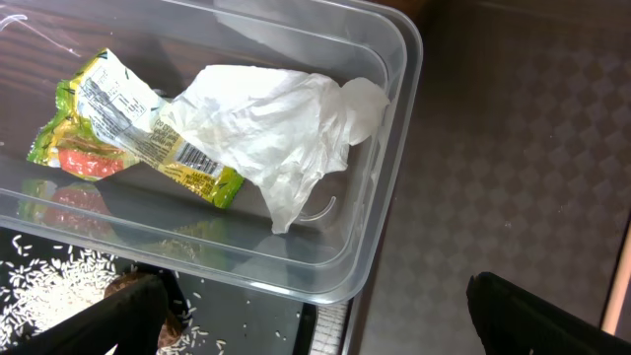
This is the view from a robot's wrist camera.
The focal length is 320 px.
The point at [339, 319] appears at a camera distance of 0.24 m.
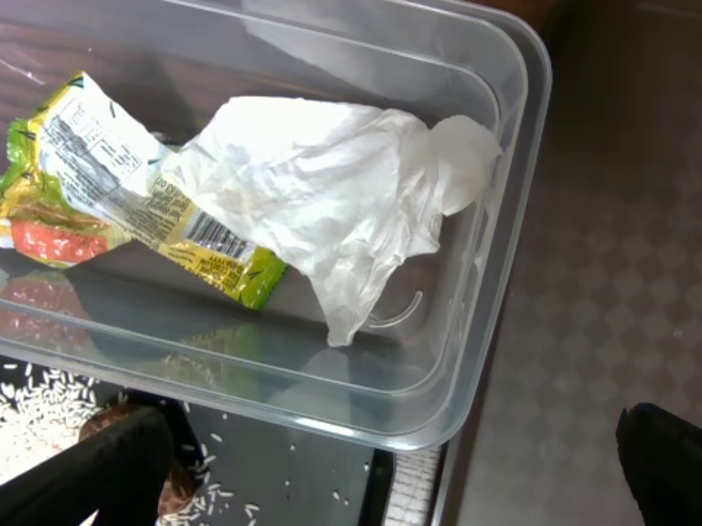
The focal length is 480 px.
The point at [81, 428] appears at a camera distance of 0.25 m.
